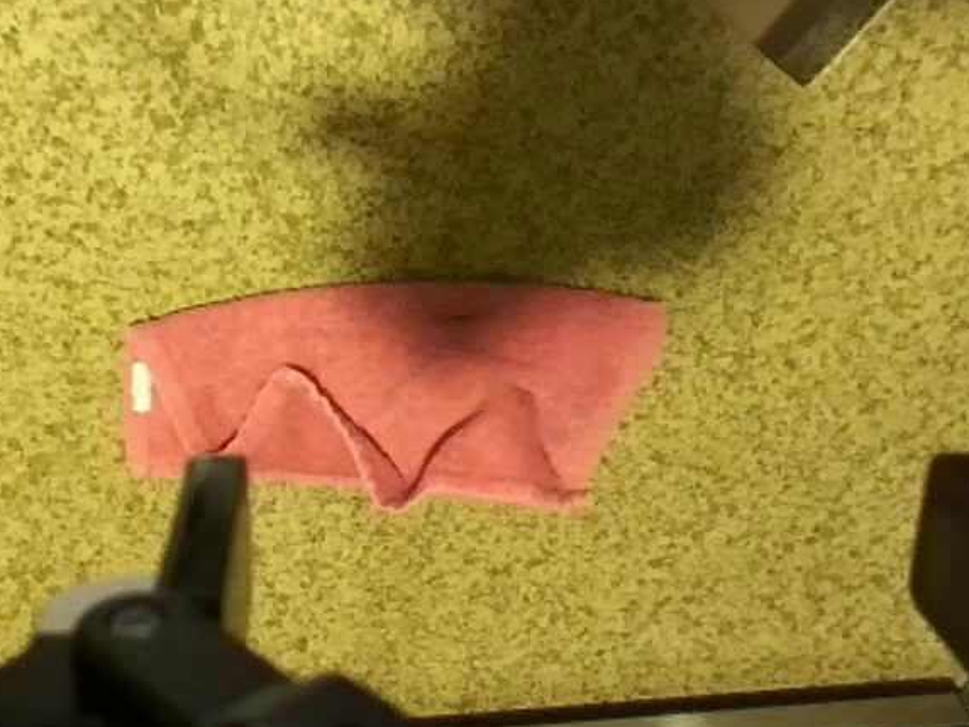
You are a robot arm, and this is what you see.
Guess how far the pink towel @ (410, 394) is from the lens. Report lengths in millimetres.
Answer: 654 millimetres
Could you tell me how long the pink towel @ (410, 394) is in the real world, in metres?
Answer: 0.260 metres
